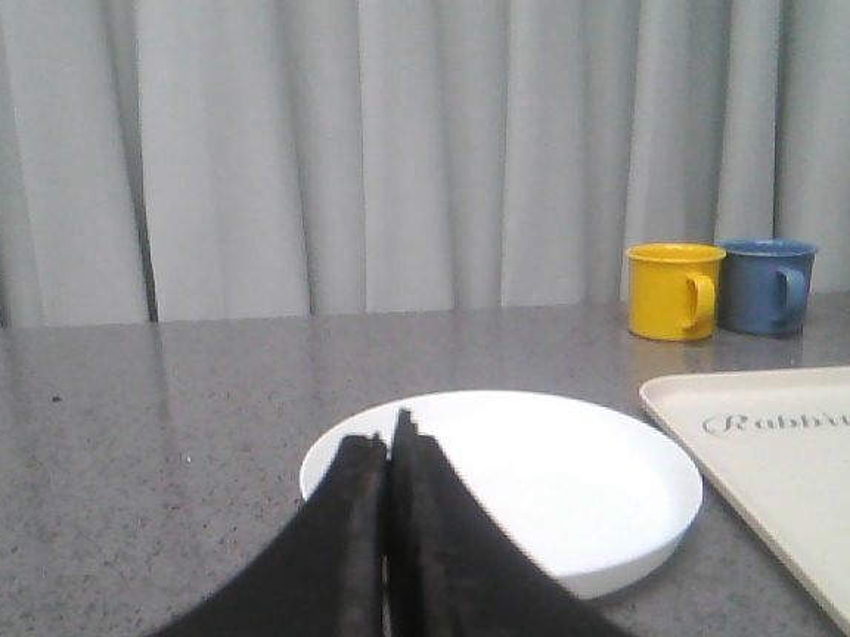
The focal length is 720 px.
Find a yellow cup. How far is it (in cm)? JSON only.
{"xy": [675, 276], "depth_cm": 57.1}
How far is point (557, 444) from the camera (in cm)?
40.3
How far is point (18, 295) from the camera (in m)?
0.729
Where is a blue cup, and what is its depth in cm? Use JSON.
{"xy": [766, 272], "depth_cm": 57.8}
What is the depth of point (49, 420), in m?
0.481
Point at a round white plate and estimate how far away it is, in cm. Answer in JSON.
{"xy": [589, 487], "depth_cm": 36.3}
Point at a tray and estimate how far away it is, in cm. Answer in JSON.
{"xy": [772, 435], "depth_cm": 40.5}
